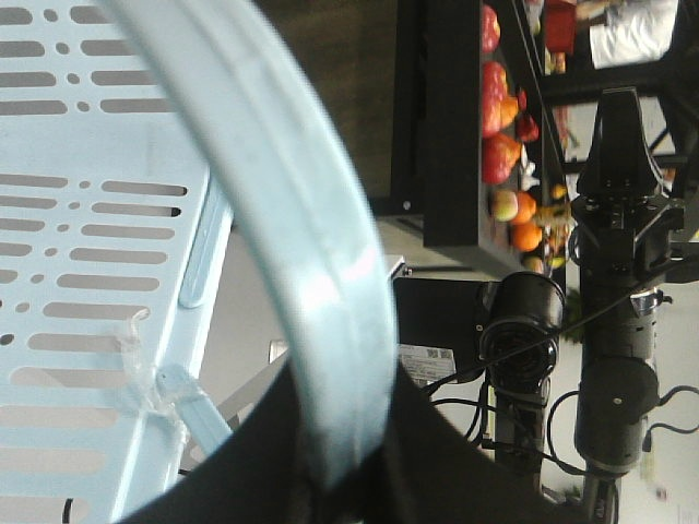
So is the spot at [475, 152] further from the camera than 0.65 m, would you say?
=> yes
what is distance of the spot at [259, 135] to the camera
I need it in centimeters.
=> 6.9
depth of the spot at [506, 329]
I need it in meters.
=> 0.404
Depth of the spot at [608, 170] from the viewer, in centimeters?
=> 38.1
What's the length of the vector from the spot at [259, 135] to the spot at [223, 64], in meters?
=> 0.010
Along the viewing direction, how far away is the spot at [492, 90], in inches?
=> 46.4
